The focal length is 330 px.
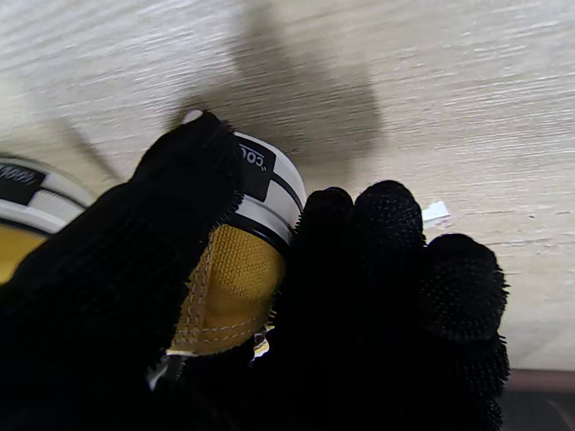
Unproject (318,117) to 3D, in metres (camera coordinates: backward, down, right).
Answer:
(-0.109, -0.032, 0.010)

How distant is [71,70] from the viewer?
102 millimetres

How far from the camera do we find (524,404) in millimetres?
412

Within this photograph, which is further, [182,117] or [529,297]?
[529,297]

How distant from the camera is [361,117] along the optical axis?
0.108 m

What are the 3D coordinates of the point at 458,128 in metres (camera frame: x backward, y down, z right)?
(-0.107, -0.028, 0.055)

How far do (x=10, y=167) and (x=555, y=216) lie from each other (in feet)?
0.776

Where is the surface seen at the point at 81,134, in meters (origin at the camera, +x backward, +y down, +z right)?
(-0.128, -0.032, -0.081)

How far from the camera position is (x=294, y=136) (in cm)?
11.8

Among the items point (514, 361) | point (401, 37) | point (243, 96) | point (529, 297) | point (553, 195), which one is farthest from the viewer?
point (514, 361)

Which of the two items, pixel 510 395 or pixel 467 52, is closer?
pixel 467 52

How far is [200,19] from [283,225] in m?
0.063

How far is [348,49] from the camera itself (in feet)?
0.291

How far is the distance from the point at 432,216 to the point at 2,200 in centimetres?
18.5

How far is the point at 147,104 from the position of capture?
112mm

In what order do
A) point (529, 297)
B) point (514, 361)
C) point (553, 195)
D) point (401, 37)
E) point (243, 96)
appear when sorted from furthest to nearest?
point (514, 361), point (529, 297), point (553, 195), point (243, 96), point (401, 37)

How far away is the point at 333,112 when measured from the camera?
0.351 feet

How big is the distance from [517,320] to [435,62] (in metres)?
0.264

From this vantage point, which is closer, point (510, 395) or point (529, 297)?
point (529, 297)

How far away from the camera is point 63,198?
14.7cm

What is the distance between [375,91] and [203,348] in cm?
8.8

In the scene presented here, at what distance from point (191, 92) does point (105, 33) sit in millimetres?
27

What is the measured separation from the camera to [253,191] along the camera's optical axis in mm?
107
